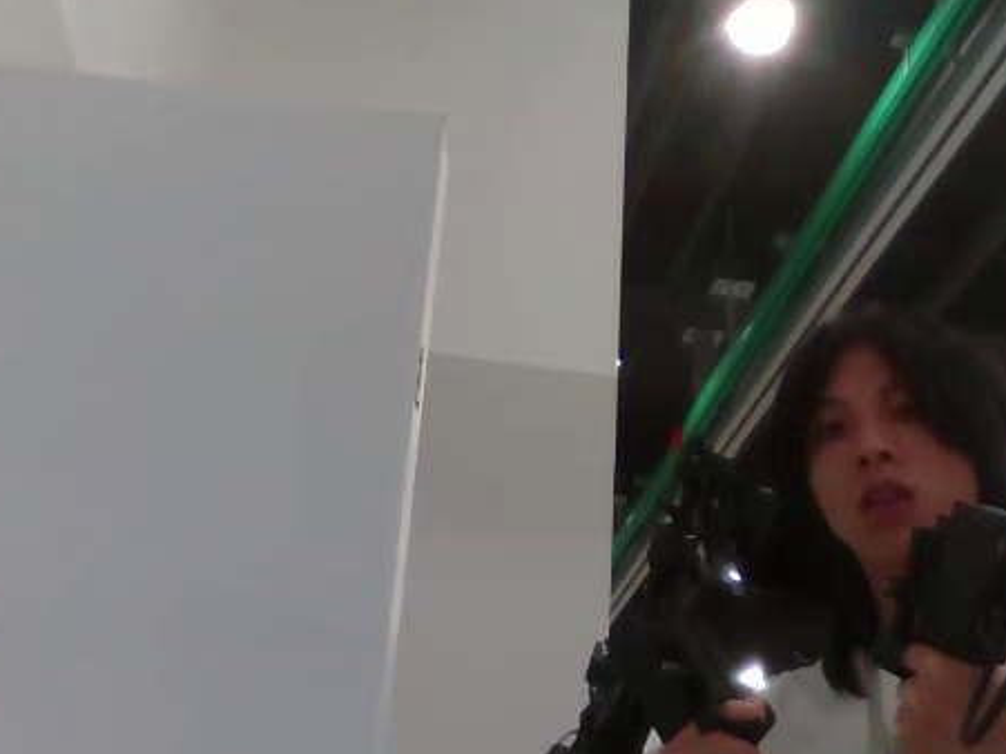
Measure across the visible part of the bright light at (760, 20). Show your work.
Physical size: about 16.6 cm
Opposite edges: (742, 2), (784, 45)
Size in the image = sqrt((784 - 742)^2 + (45 - 2)^2) = 60 px
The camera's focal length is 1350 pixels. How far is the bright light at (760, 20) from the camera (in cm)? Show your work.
Distance = focal length * physical size / size in the image = 1350 * 16.6 / 60 = 373.5 cm
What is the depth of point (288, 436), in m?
0.863
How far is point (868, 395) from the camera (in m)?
1.133
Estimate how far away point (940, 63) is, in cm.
325.0
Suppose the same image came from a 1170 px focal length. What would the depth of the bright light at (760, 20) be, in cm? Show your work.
Distance = focal length * physical size / size in the image = 1170 * 16.6 / 60 = 323.7 cm
